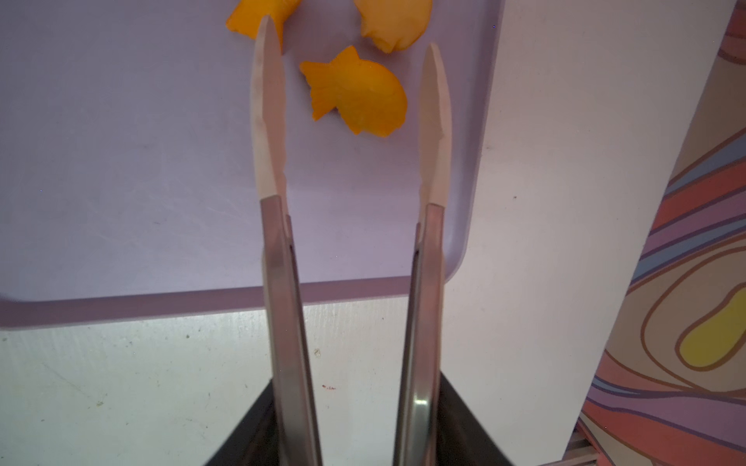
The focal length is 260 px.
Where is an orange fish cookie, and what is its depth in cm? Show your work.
Pixel: (353, 84)
Edge pixels: (312, 105), (399, 83)
Size in pixels = √((399 − 312)² + (105 − 83)²) = 90 px
Real size ≈ 5.2 cm
Depth = focal length × real size / size in pixels = 260 × 5.2 / 90 = 15.0 cm
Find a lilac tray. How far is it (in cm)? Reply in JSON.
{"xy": [130, 228], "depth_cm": 15.4}
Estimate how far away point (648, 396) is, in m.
0.300
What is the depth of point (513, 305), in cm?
24.5
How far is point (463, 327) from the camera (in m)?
0.239
